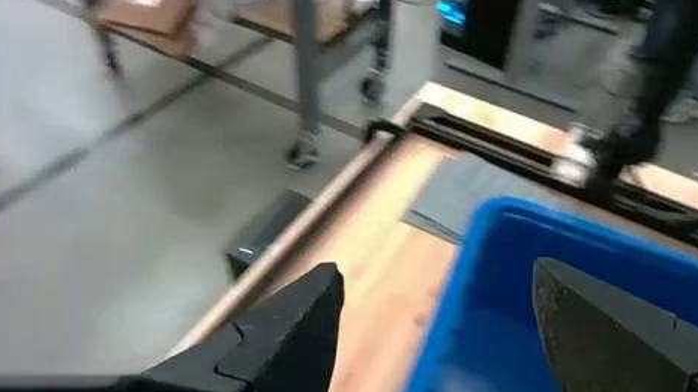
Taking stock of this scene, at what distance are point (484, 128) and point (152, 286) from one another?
1.23 m

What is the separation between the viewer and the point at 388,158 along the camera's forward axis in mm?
905

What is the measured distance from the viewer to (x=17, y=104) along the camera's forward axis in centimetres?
234.6

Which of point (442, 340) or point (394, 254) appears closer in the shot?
point (442, 340)

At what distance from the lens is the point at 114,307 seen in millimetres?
1606

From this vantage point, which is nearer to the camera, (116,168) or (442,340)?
(442,340)

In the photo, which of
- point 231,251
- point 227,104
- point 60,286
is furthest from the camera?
point 227,104

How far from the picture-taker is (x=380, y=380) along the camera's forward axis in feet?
2.01

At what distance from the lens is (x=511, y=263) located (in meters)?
0.59

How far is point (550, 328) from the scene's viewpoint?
0.300ft

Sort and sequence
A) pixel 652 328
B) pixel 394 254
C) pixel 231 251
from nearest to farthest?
pixel 652 328 < pixel 394 254 < pixel 231 251

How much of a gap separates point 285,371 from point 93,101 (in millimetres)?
2616

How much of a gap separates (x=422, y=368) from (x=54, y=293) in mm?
1591

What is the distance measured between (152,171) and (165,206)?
210mm

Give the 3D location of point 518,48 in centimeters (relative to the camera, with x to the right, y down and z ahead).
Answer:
(85.5, -74.0, 237.4)

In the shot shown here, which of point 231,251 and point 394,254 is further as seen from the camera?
point 231,251

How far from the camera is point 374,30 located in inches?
79.64

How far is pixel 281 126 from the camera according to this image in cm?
224.7

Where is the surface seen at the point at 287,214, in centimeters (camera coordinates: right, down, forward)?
(-13.8, 4.2, 114.6)

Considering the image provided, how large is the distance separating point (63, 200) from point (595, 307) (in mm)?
2163

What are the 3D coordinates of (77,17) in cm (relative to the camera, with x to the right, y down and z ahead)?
(-152.6, -101.1, 289.6)

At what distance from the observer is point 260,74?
2530mm

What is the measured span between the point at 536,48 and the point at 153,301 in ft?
7.68
